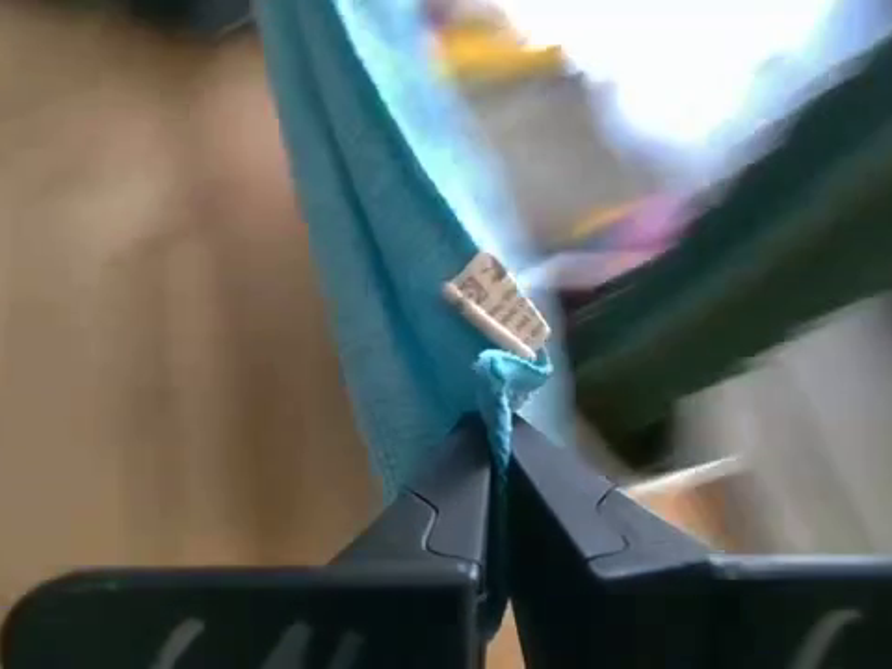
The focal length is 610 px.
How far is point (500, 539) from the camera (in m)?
0.089
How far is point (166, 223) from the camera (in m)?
0.410
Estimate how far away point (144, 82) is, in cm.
45.5
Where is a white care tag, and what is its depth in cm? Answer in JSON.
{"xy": [484, 294], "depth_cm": 11.1}
